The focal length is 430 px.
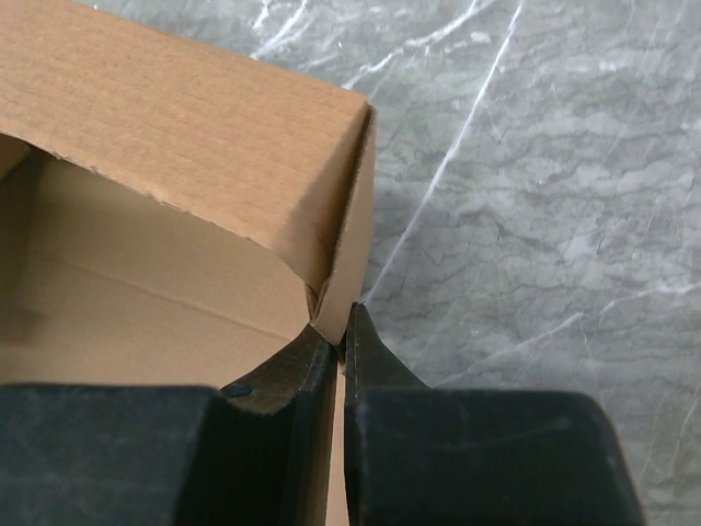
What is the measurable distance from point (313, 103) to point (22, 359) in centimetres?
20.9

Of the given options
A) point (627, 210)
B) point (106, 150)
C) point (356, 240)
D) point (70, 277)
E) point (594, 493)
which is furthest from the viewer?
point (70, 277)

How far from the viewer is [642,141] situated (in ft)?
0.617

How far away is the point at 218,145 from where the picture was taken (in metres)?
0.105

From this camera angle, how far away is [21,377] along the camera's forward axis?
0.709 ft

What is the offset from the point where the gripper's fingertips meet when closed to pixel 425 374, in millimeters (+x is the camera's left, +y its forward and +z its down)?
(-35, 44, 32)

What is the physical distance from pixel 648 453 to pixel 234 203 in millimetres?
196

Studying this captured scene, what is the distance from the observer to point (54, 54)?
0.111 meters

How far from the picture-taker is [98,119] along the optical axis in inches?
4.11

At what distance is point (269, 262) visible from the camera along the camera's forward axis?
0.198 meters

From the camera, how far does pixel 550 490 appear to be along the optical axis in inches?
1.15

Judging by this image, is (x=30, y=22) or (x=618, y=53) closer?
(x=30, y=22)

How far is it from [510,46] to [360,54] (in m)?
0.070

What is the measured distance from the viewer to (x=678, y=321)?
0.182m

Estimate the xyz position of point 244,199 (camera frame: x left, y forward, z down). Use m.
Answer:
(0.026, 0.098, -0.014)

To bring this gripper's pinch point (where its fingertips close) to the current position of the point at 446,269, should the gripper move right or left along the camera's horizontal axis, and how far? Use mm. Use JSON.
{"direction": "right", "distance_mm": 45}

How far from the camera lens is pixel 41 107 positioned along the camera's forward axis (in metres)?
0.104

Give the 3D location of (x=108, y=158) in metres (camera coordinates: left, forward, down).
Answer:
(0.058, 0.099, -0.024)

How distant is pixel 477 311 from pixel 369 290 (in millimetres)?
49

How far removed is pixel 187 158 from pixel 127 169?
0.53 inches

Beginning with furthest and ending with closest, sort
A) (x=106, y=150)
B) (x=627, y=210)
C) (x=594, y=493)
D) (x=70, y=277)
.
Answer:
(x=70, y=277) → (x=627, y=210) → (x=106, y=150) → (x=594, y=493)

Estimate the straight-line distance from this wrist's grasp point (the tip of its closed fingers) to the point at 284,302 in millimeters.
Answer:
56

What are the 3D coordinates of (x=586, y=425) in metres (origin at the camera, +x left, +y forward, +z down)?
(-0.017, 0.032, 0.012)

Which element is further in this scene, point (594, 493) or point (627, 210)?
point (627, 210)

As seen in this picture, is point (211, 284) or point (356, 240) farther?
point (211, 284)

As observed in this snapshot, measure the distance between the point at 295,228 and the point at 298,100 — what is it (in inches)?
1.52

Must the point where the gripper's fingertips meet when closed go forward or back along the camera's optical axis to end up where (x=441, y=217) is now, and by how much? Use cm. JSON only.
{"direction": "forward", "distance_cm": 4.7}
